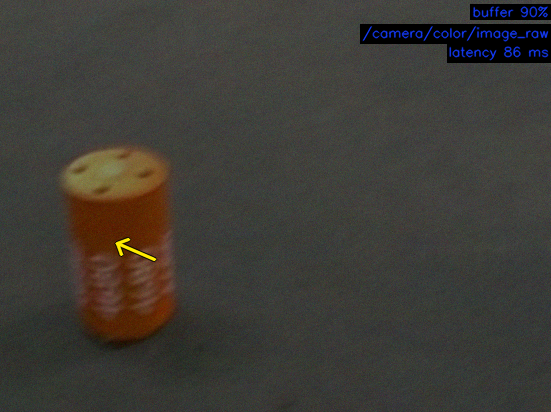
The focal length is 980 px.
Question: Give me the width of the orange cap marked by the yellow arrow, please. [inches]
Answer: 1.7 inches.

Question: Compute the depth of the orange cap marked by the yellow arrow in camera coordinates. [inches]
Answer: 16.3 inches.

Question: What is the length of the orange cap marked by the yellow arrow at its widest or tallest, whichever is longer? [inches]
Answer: 3.4 inches.

